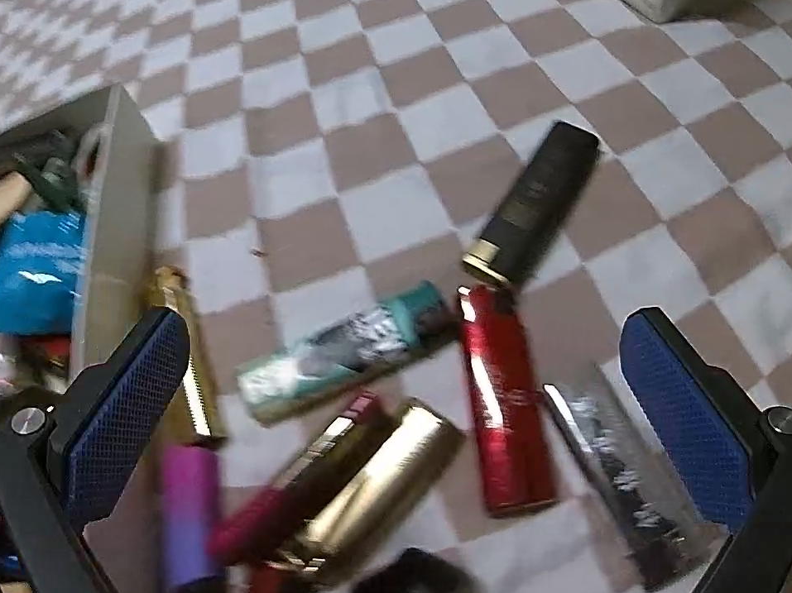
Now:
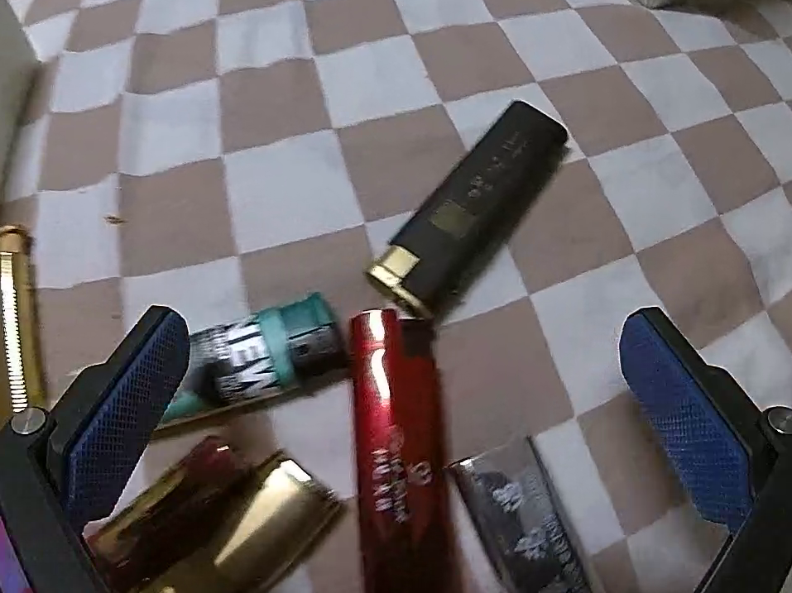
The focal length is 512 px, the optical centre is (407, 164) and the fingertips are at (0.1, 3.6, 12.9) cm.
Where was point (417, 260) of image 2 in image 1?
[498, 248]
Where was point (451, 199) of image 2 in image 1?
[517, 201]
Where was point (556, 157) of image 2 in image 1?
[592, 159]
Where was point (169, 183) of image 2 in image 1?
[298, 220]
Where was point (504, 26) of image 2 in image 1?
[540, 63]
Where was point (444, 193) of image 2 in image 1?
[512, 198]
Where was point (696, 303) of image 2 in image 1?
[717, 252]
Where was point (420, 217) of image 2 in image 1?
[496, 217]
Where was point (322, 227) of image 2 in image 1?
[423, 235]
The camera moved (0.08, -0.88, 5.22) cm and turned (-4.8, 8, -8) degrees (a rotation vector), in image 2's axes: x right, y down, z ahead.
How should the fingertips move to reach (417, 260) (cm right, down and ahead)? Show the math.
Same point in image 1: (498, 248)
Lens distortion: small
Corrected for the turn = (498, 248) rotated by (4.8, -8, 8) degrees = (416, 210)
Parallax in y = 210 - 260 = -50 px
Pixels from centre = 210 - 164 = 46 px
Depth = (focal length * move down - pixels from centre * move ahead) / parallax = (512 * (-0.88) - 46 * 5.22) / (-50) = (-450.56 - 240.12) / (-50) = -690.68 / (-50) = 13.8 cm
Right of the camera = (x - centre x) * depth / focal length = (417 - 407) * 13.8 / 512 = 0.3 cm
Down from the camera = (y - centre y) * depth / focal length = (260 - 164) * 13.8 / 512 = 2.6 cm
Offset = (right, down, depth) - fingertips = (0.3, 2.6, 13.8) - (0.1, 3.6, 12.9) = (0.2, -1.0, 0.9) cm
Between the fingers? maybe
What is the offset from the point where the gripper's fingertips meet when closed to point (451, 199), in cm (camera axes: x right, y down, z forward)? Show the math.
Same point in image 1: (517, 201)
Lens distortion: small
Corrected for the turn = (517, 201) rotated by (4.8, -8, 8) degrees = (441, 167)
Parallax in y = 167 - 199 = -32 px
Pixels from centre = 167 - 164 = 3 px
Depth = (focal length * move down - pixels from centre * move ahead) / parallax = (512 * (-0.88) - 3 * 5.22) / (-32) = (-450.56 - 15.66) / (-32) = -466.22 / (-32) = 14.6 cm
Right of the camera = (x - centre x) * depth / focal length = (451 - 407) * 14.6 / 512 = 1.3 cm
Down from the camera = (y - centre y) * depth / focal length = (199 - 164) * 14.6 / 512 = 1.0 cm
Offset = (right, down, depth) - fingertips = (1.3, 1.0, 14.6) - (0.1, 3.6, 12.9) = (1.2, -2.6, 1.7) cm
Between the fingers? no
